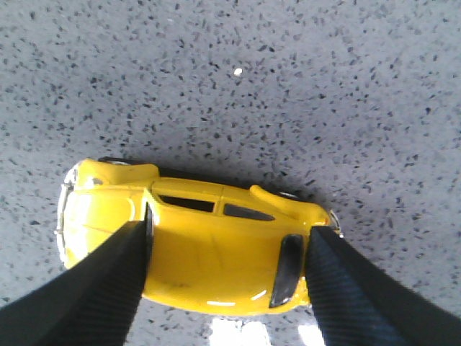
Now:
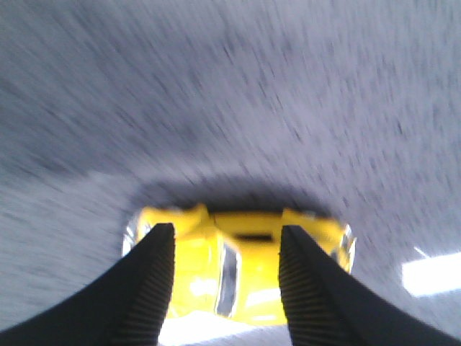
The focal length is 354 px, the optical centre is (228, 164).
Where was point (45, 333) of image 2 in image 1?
on the gripper
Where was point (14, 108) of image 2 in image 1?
out of view
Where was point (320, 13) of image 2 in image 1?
out of view
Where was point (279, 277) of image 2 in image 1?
on the gripper
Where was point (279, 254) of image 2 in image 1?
on the gripper
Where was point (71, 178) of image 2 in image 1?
out of view
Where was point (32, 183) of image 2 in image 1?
out of view
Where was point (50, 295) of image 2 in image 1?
out of view
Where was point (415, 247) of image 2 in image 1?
out of view
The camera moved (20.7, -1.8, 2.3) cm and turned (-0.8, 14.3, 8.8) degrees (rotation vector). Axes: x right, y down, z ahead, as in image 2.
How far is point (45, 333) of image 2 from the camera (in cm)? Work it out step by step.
Match in image 1: it moves with the camera, so can't triangulate
Depth by eye ~ 6.2 cm
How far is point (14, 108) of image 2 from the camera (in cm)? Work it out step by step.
Match in image 1: out of view, so can't triangulate
Depth by eye ~ 15.3 cm
